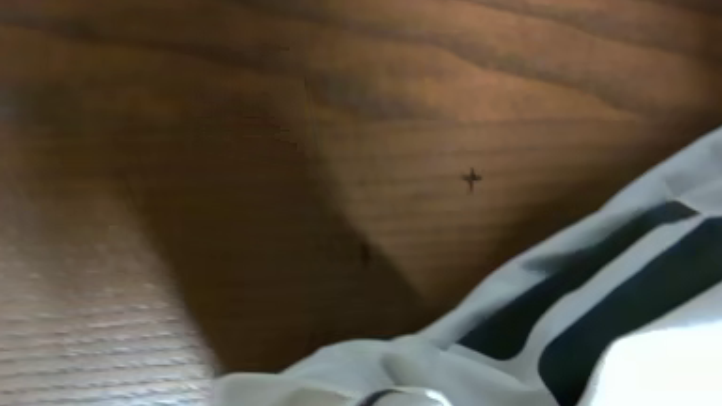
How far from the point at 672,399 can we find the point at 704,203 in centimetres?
7.4

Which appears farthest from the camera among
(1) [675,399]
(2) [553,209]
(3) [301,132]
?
(2) [553,209]

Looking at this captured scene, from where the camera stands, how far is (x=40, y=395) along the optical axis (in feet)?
0.459

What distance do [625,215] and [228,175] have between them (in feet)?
0.394

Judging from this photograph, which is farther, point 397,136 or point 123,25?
point 397,136

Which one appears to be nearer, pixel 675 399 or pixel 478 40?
pixel 675 399

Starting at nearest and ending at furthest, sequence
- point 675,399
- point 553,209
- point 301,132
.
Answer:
1. point 675,399
2. point 301,132
3. point 553,209

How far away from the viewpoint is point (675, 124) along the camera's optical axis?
20.7cm

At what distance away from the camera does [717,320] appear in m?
0.142

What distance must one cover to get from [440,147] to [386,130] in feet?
0.057

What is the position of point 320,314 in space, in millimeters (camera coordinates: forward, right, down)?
(165, -11, 31)

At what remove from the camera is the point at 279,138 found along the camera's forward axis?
16.0 cm

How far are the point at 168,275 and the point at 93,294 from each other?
1.9 centimetres

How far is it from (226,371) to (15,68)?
9.0 cm

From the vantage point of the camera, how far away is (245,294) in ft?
0.517

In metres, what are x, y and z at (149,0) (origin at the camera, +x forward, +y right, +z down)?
(0.148, -0.051, -0.049)

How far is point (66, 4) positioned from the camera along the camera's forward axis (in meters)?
0.141

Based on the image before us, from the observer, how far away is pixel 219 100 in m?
0.154

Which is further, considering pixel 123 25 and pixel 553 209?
pixel 553 209

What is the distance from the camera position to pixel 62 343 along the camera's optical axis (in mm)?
142

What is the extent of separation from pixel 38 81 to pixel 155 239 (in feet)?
0.150

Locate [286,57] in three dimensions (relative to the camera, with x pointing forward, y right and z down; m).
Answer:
(0.160, -0.020, -0.037)

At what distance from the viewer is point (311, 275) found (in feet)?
0.538
